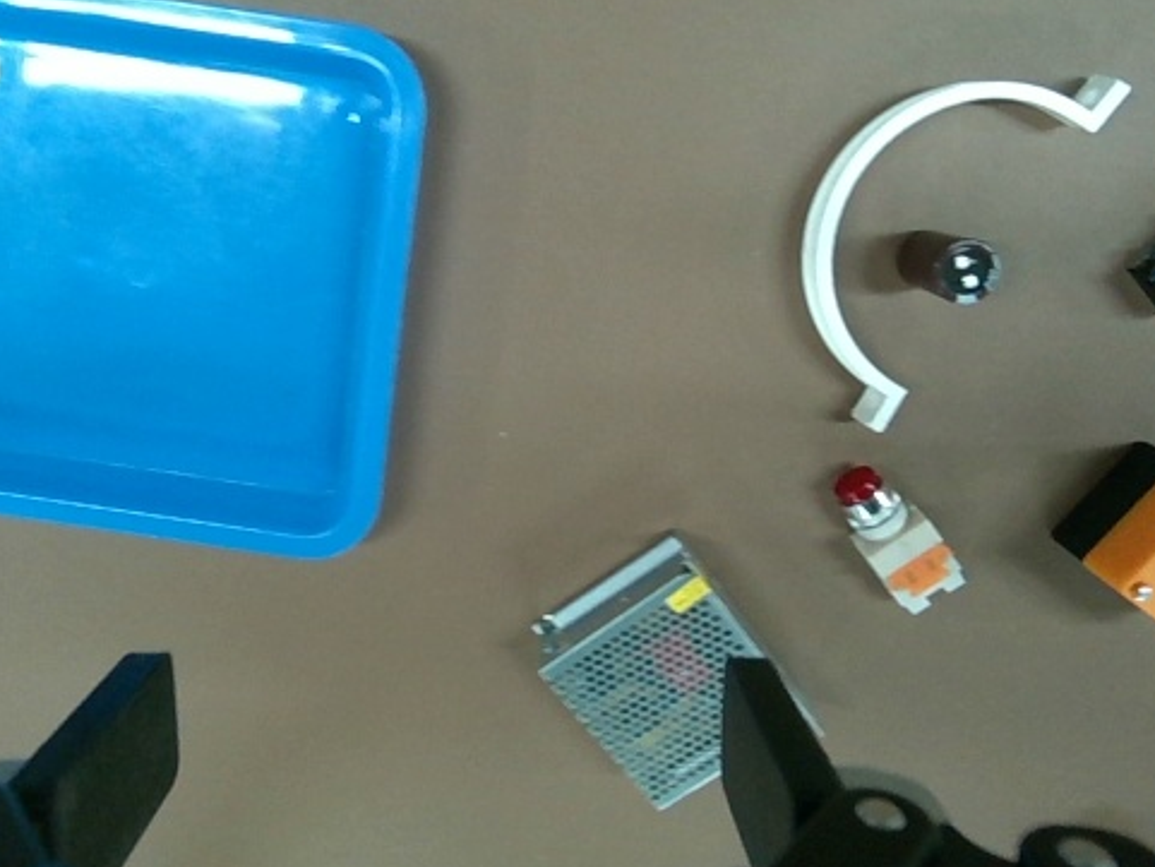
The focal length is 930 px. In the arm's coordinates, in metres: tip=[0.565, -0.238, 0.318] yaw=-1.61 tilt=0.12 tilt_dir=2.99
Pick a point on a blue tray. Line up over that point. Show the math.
Blue tray: pixel (70, 243)
Where the gripper would land: (495, 346)
Offset right in the image ≈ -0.216 m
Offset up in the image ≈ 0.058 m
Image right, in the arm's axes = (cos(yaw), sin(yaw)) = (cos(-1.61), sin(-1.61)) = (-0.039, -0.999)
Image up, in the arm's axes = (-sin(yaw), cos(yaw)) = (0.999, -0.039)
Move = offset right × image right + offset up × image up = -0.216 × (-0.039, -0.999) + 0.058 × (0.999, -0.039) = (0.066, 0.214) m
Goal = tip + move = (0.565, -0.238) + (0.066, 0.214) = (0.631, -0.024) m
Length of the move = √(0.066² + 0.214²) = 0.224 m
Lined up to begin with (within 0.02 m)? 0.224 ≥ 0.02, so no
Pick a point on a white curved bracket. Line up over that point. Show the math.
White curved bracket: pixel (1100, 94)
Where the gripper would land: (495, 346)
Offset right in the image ≈ 0.287 m
Offset up in the image ≈ 0.121 m
Image right, in the arm's axes = (cos(yaw), sin(yaw)) = (cos(-1.61), sin(-1.61)) = (-0.039, -0.999)
Image up, in the arm's axes = (-sin(yaw), cos(yaw)) = (0.999, -0.039)
Move = offset right × image right + offset up × image up = 0.287 × (-0.039, -0.999) + 0.121 × (0.999, -0.039) = (0.110, -0.291) m
Goal = tip + move = (0.565, -0.238) + (0.110, -0.291) = (0.675, -0.529) m
Length of the move = √(0.110² + (-0.291)²) = 0.311 m
Lined up to begin with (within 0.02 m)? 0.311 ≥ 0.02, so no
